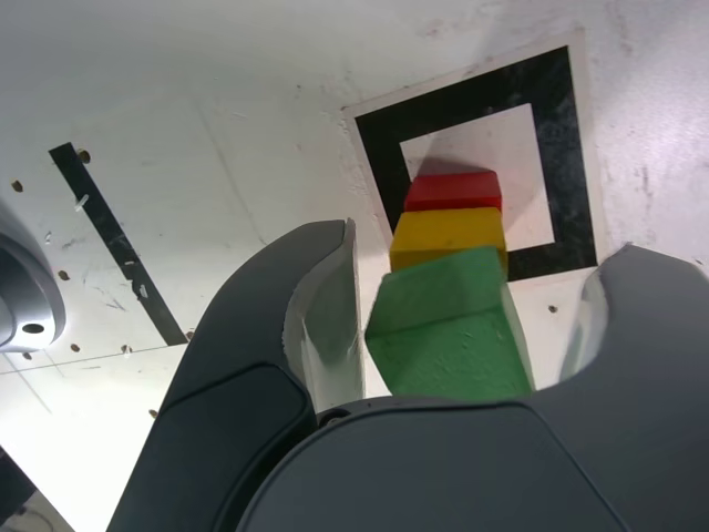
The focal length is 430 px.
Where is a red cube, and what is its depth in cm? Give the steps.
Pixel: (476, 188)
Opposite edges: (409, 191), (500, 191)
Apparent size = 500 - 409 = 91 px
True size: about 4.0 cm
Distance from the camera = focal length * true size / apparent size = 430 * 4.0 / 91 = 18.9 cm
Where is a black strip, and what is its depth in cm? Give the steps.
Pixel: (72, 169)
Opposite edges: (59, 146), (177, 344)
Apparent size = sqrt((177 - 59)^2 + (344 - 146)^2) = 230 px
True size: about 15.0 cm
Distance from the camera = focal length * true size / apparent size = 430 * 15.0 / 230 = 28.0 cm
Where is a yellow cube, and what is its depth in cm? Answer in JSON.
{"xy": [427, 235], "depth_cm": 16.4}
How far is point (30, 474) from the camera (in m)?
0.46
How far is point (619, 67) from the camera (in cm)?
18.0
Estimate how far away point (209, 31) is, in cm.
21.1
